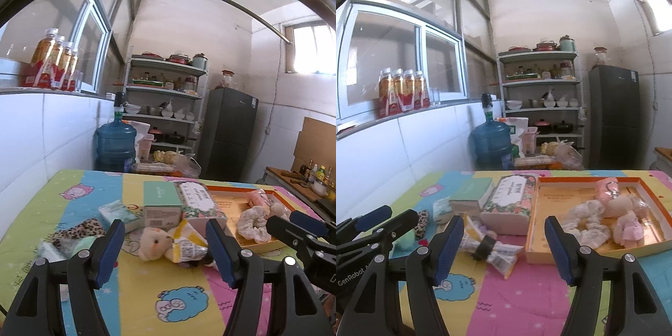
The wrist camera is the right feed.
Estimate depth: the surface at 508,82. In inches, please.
67.9 in
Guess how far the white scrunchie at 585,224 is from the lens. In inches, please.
9.3 in
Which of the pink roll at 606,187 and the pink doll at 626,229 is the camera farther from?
the pink roll
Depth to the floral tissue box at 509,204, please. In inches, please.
10.4 in
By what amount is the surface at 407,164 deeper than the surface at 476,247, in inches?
12.2 in
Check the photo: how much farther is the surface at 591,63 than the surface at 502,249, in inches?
55.4 in
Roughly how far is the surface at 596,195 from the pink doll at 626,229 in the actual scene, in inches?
3.9 in
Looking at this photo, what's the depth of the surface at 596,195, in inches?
10.8 in
